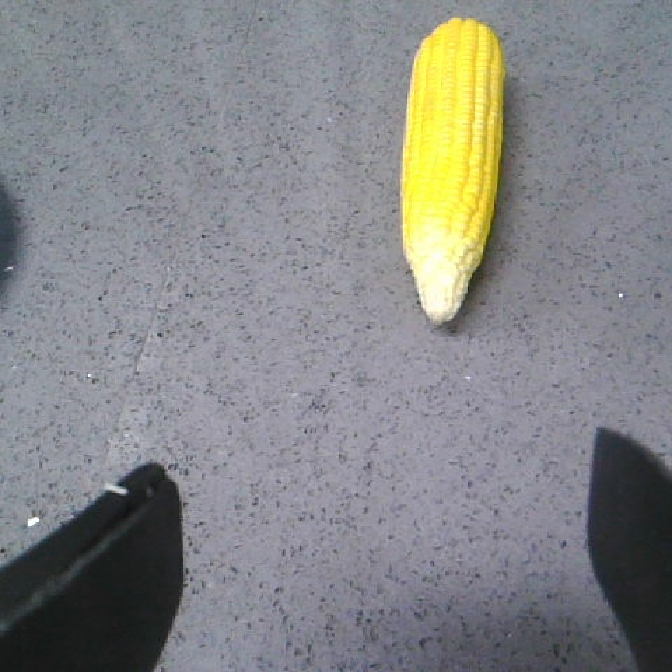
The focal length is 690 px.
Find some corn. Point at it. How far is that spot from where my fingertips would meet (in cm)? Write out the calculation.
Where the fingertips would meet: at (393, 508), depth ≈ 11.7 cm
Corn: at (454, 122), depth ≈ 33.1 cm
Forward = object depth − fingertip depth = 33.1 − 11.7 = 21.4 cm
Right of the fingertips ≈ 3.4 cm
Down from the fingertips ≈ -12.6 cm
Total distance = √(forward² + right² + down²) = √(21.4² + 3.4² + (-12.6)²) = 25.1 cm
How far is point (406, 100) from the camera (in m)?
0.409
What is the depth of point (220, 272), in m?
0.339
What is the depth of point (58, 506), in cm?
27.5
